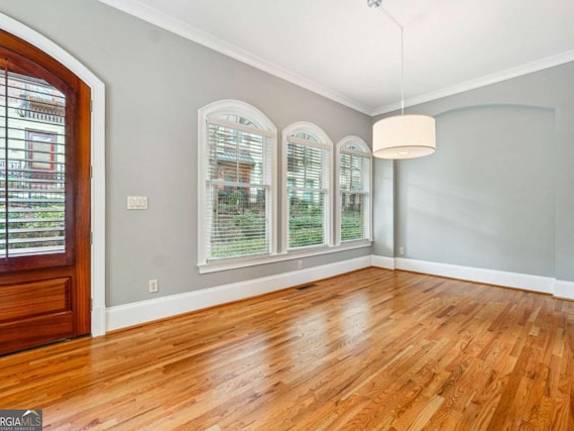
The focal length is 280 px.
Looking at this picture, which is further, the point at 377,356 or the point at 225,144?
the point at 225,144

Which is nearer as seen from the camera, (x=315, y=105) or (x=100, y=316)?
(x=100, y=316)

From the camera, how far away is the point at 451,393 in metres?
1.74

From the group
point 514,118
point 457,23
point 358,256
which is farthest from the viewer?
point 358,256

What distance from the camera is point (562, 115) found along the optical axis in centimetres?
346

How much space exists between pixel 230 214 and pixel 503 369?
2.98 m

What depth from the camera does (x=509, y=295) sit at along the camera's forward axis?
371 cm

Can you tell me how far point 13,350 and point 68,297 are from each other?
0.49 meters

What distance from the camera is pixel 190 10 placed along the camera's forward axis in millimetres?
2839

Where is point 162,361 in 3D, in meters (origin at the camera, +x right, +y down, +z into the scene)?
(-0.94, 1.12, 2.20)

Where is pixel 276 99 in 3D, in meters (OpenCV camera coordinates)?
(-0.13, -1.62, 3.96)

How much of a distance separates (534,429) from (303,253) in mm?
3138

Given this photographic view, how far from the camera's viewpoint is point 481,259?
14.1ft

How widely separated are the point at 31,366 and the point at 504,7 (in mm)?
5051

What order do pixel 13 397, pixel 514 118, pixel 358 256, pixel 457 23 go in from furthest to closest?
pixel 358 256 > pixel 514 118 > pixel 457 23 > pixel 13 397

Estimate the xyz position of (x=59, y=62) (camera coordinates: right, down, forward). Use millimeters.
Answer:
(-1914, -1293, 2479)

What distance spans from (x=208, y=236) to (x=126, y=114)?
1468mm

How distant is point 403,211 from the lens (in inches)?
208

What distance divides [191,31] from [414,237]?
4.62m

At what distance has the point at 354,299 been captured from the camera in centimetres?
362

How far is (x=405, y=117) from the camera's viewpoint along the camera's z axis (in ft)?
7.96

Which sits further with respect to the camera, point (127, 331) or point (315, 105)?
point (315, 105)

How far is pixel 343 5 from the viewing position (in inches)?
105
